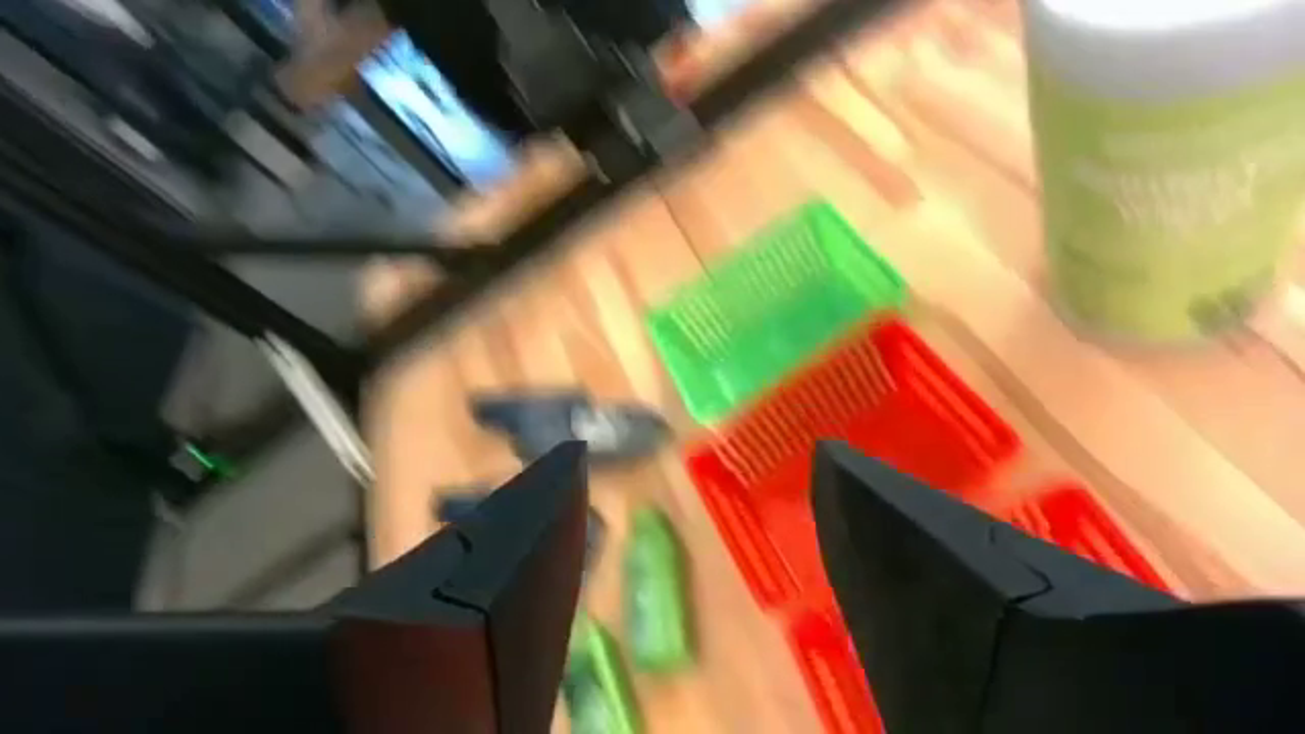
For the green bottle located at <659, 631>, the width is 3.9 cm.
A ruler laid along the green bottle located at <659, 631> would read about 10.0 cm.
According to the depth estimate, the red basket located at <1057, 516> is 30.6 cm from the camera.
